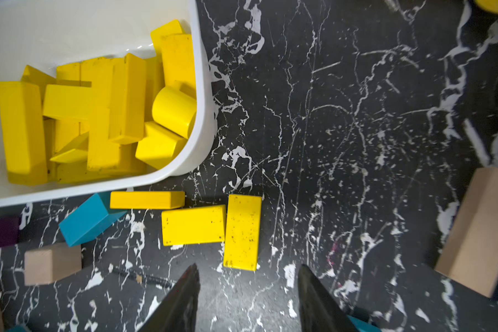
The gripper needs to line up with the white bin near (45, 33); what side-to-side move does that take in meters? A rough figure will do. Positive means right.
-0.18
Still short of the white bin after the jaws advance 0.17 m straight ahead?
Nope
Under 0.3 m from my fingertips to the small blue block near (93, 217)?
Yep
